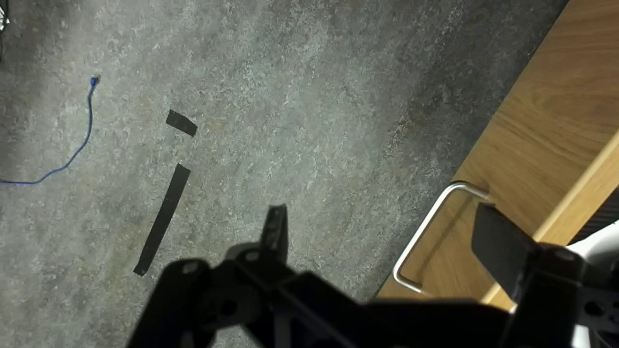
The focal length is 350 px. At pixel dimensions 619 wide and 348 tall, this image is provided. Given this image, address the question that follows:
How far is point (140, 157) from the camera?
1199 millimetres

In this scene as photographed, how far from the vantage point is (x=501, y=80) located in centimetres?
96.0

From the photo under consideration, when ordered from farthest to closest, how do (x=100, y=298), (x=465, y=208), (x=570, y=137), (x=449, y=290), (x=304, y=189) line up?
1. (x=100, y=298)
2. (x=304, y=189)
3. (x=465, y=208)
4. (x=449, y=290)
5. (x=570, y=137)

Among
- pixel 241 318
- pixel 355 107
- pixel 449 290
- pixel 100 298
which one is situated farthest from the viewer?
pixel 100 298

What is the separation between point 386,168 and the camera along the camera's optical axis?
1086 mm

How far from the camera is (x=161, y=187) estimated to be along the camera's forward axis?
122.8 centimetres

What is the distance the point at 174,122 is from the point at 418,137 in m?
0.762

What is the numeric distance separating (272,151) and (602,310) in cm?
104.0

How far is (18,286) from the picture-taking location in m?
1.482

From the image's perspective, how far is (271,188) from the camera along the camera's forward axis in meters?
1.167

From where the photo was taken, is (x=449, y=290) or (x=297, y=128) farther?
(x=297, y=128)

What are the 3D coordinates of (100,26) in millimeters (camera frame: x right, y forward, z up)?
(-633, 1068, 446)

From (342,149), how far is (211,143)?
42.2 centimetres

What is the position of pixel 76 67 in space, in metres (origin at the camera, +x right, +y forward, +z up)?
(-0.742, 1.123, 0.338)

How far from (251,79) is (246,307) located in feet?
3.308

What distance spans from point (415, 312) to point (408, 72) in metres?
0.981

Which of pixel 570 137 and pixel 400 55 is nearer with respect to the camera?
pixel 570 137

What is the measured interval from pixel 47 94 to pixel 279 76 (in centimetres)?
78.6

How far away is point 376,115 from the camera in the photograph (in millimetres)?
1038

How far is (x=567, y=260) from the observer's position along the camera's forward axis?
4.39 inches

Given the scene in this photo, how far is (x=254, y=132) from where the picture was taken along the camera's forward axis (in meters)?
1.111

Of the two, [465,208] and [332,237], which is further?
[332,237]

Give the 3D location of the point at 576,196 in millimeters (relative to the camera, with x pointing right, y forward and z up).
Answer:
(141, 189, -12)
